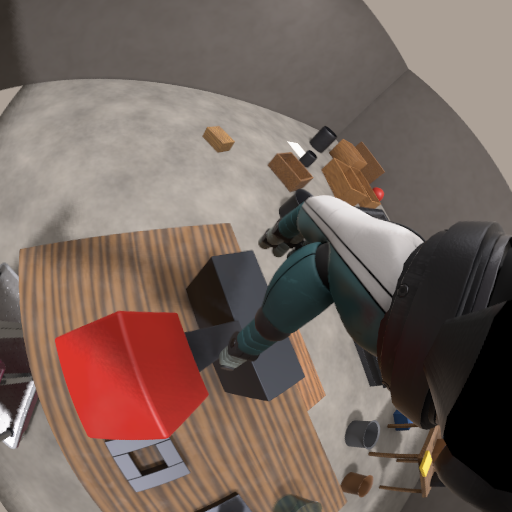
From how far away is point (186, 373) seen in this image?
94mm

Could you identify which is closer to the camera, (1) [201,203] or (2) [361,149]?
(1) [201,203]

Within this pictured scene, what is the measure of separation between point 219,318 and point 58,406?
394 millimetres

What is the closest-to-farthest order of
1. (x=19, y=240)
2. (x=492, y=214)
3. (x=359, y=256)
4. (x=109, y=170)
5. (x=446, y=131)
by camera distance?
1. (x=359, y=256)
2. (x=19, y=240)
3. (x=109, y=170)
4. (x=492, y=214)
5. (x=446, y=131)

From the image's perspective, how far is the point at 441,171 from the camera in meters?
2.980

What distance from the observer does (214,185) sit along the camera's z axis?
1782mm

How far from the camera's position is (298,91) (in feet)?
10.195

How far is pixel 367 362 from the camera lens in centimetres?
172.4

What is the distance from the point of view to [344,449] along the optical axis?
4.082ft

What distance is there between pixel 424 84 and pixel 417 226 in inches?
124.68

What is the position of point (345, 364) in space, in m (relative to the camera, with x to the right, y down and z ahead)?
(0.787, 0.954, 1.665)

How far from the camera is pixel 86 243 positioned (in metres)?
0.405

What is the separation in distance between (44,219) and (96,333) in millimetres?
1533

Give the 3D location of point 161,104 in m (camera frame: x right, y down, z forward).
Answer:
(-1.079, -1.730, 1.938)

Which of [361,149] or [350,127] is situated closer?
[361,149]

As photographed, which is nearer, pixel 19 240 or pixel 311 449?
pixel 311 449

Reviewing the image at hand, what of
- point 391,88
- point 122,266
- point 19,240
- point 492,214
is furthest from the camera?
point 391,88

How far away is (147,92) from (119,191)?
1.698m

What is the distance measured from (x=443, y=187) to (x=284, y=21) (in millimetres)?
3946

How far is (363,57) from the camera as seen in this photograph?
248.9cm

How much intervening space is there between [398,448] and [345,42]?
585.6 cm

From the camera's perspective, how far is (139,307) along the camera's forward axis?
42.1 cm

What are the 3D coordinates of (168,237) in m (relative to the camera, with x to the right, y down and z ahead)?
(-0.224, -0.047, 0.532)
